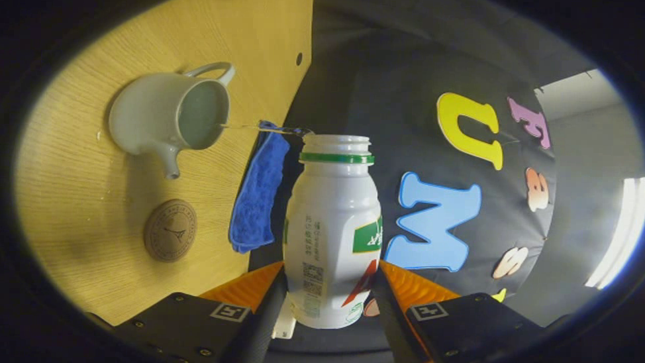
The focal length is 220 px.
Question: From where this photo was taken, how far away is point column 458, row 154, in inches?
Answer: 20.8 in

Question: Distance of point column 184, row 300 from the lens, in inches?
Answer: 2.7 in

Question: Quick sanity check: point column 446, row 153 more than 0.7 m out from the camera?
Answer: no

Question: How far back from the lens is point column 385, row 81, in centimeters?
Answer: 60.2 cm

